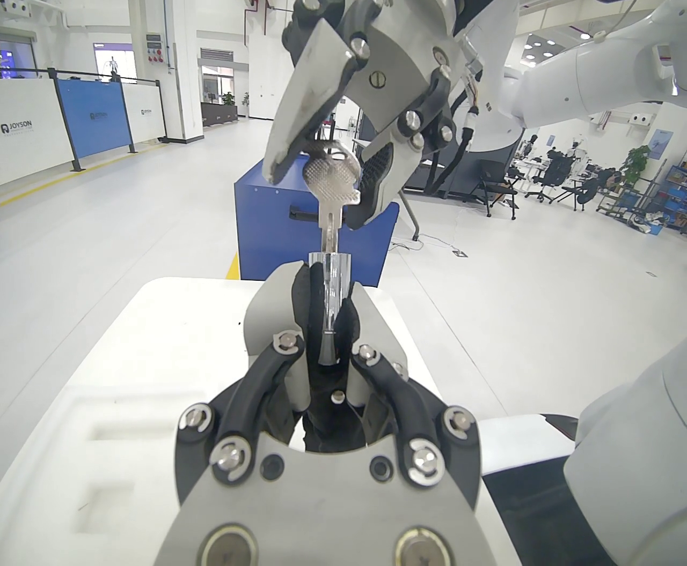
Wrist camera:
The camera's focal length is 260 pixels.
[request] Which is the more distant of pixel column 292, row 179 and the lock seen at column 336, row 293?
[reply] Pixel column 292, row 179.
[request] Roughly how far is pixel column 205, row 12 from the lock seen at column 336, row 293 in the actual scene? I need it in inches. A rough figure will do.
[reply] 317 in.
[request] How much farther away does pixel column 82, row 329 sit than pixel column 312, row 17? I need it in inches. A rough figure will do.
[reply] 43 in.
[request] Order pixel column 596, row 410 and pixel column 539, row 483 by distance to the camera: which is closest?
[reply] Pixel column 596, row 410.
